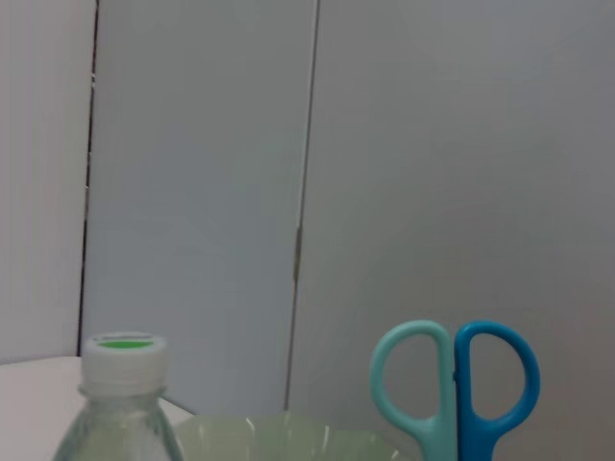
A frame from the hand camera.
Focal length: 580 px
Let me know the depth of point (x=305, y=36). Report lengths in mm. Just the number.
Answer:
501
From the camera, how far is point (x=264, y=280) (mm)? Just the number.
Answer:
538
Estimate the distance from the camera to point (x=160, y=203). Report lengths in mm. Just the number.
Answer:
657
Please tell me the depth of point (x=499, y=406) as seen from the camera. Report lengths in mm. Just the number.
Answer:
383
Camera distance of point (x=36, y=146) (mm)? Just the number.
Answer:
727
Less than 1200 millimetres from the camera: is that where point (x=135, y=118) is?
Answer:
Yes
Point (x=279, y=382): less than 200 millimetres from camera?
Answer:
No
